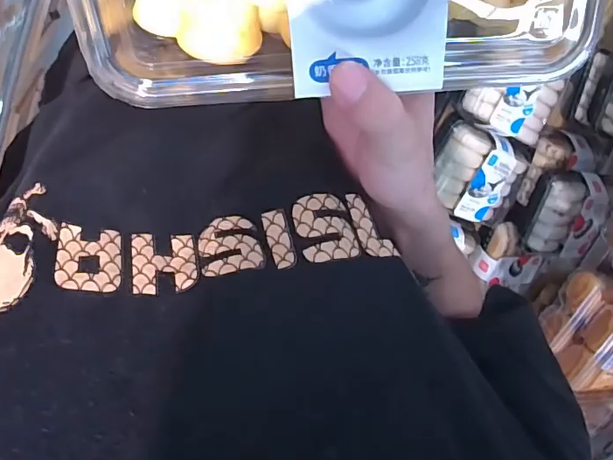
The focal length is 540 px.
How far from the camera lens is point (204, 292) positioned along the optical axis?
21.9 centimetres

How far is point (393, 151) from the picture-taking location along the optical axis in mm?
219

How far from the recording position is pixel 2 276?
0.613 feet

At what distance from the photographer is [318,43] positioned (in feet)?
0.630

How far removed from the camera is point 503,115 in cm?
81.9

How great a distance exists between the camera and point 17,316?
180mm

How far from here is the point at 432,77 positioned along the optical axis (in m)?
0.204
